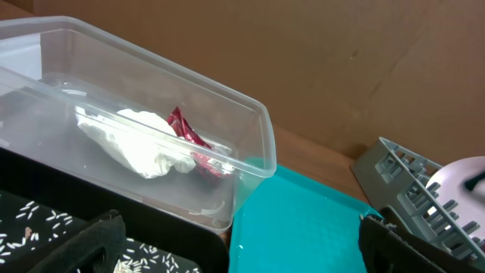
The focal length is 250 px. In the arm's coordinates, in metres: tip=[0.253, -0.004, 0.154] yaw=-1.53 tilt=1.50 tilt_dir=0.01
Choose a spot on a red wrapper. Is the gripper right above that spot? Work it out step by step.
Red wrapper: at (213, 174)
Where the gripper would land: below the image
Gap right in the image ~ 0.009 m
Gap up in the image ~ 0.132 m
Image right, in the arm's axes = (cos(yaw), sin(yaw)) = (cos(-1.53), sin(-1.53)) = (0.041, -0.999)
Image up, in the arm's axes = (-sin(yaw), cos(yaw)) = (0.999, 0.041)
Move = gap right * image right + gap up * image up = 0.009 * (0.041, -0.999) + 0.132 * (0.999, 0.041) = (0.132, -0.004) m
Goal = tip + move = (0.253, -0.004) + (0.132, -0.004) = (0.385, -0.008) m
Distance to move = sqrt(0.132**2 + (-0.004)**2) = 0.132 m
Lined up (within 0.02 m)? 0.132 >= 0.02, so no
